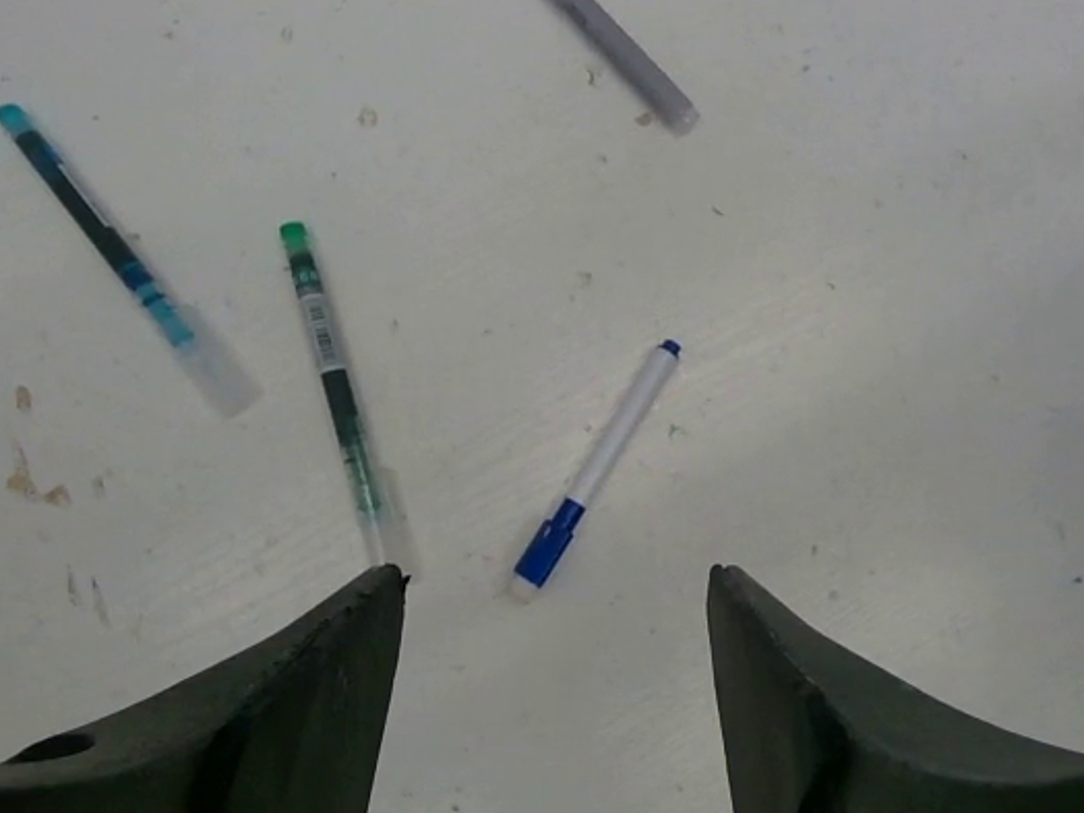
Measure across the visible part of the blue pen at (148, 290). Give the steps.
Physical size ≈ 14.4 cm
Edge pixels: (1, 109), (243, 407)
Size in the image = sqrt((243 - 1)^2 + (407 - 109)^2) = 384 px
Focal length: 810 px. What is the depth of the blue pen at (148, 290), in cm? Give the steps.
Depth = focal length * physical size / size in the image = 810 * 14.4 / 384 = 30.4 cm
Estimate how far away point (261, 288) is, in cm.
30.1
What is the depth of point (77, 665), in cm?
28.3
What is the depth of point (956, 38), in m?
0.335
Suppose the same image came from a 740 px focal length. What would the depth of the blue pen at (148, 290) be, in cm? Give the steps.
Depth = focal length * physical size / size in the image = 740 * 14.4 / 384 = 27.8 cm
